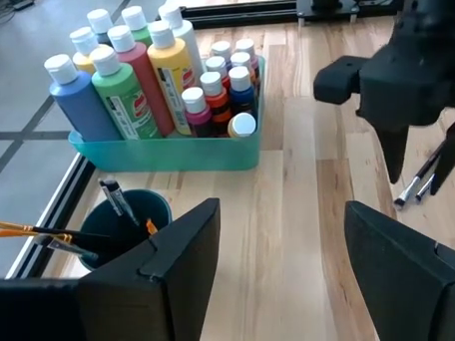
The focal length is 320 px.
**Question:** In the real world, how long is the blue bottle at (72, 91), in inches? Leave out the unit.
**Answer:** 4.3

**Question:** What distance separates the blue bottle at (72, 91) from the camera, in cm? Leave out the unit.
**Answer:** 36.6

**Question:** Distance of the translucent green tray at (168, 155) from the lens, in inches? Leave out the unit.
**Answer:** 16.7

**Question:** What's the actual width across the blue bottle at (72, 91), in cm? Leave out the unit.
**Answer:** 4.5

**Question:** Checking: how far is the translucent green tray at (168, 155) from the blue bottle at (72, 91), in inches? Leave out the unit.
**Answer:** 5.2

